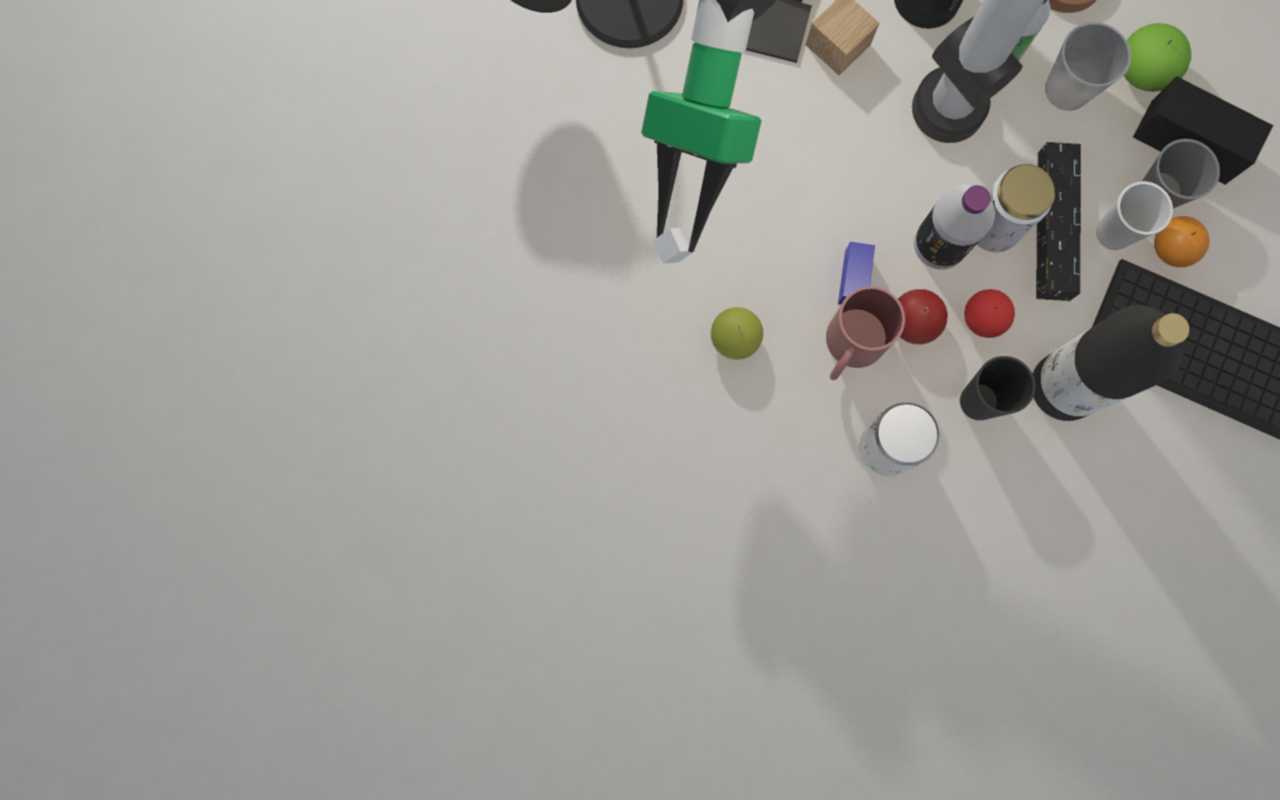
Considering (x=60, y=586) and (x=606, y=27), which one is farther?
(x=606, y=27)

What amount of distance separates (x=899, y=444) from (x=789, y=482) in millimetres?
161

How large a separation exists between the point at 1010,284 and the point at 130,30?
118.1cm

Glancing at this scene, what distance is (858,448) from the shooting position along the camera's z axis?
1506 mm

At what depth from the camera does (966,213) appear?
139.9 cm

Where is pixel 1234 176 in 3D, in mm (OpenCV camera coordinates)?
(745, -280, 1536)

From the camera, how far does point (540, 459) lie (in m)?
1.503

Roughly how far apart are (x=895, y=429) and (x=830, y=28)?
52.1cm

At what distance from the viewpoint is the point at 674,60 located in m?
1.594

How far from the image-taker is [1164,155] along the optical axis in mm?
1513

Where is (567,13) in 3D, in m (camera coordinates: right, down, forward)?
(-0.095, -0.506, 1.605)

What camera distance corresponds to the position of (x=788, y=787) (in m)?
1.437

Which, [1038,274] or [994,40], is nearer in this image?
[994,40]

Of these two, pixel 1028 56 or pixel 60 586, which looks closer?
pixel 60 586

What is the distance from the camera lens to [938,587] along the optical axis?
1477 millimetres

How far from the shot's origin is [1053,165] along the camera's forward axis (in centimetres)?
152.9

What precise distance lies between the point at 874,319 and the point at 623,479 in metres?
0.371

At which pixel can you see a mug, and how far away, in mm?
(865, 326), 1528 mm
